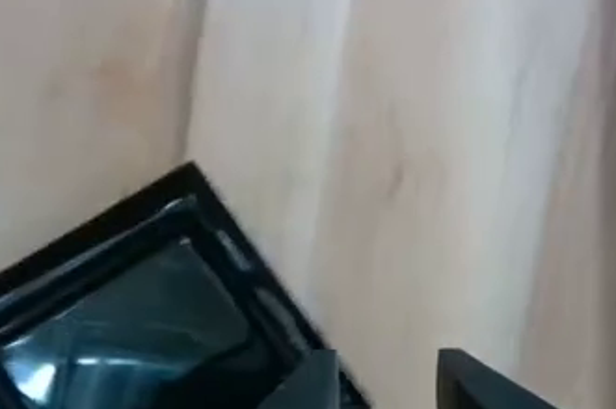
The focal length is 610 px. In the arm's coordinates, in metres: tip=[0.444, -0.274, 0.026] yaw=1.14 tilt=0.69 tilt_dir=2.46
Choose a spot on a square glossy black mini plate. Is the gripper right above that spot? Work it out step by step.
Square glossy black mini plate: at (99, 359)
Spot straight below the gripper: (366, 402)
Error right in the picture ≈ -0.056 m
Error up in the picture ≈ 0.006 m
Picture right, in the arm's axes = (cos(yaw), sin(yaw)) = (cos(1.14), sin(1.14)) = (0.418, 0.909)
Picture up, in the arm's axes = (-sin(yaw), cos(yaw)) = (-0.909, 0.418)
Move = error right × picture right + error up × picture up = -0.056 × (0.418, 0.909) + 0.006 × (-0.909, 0.418) = (-0.029, -0.048) m
Target = tip + move = (0.444, -0.274) + (-0.029, -0.048) = (0.415, -0.322) m
Distance to move = √((-0.029)² + (-0.048)²) = 0.056 m
Lined up (within 0.02 m)? 0.056 ≥ 0.02, so no
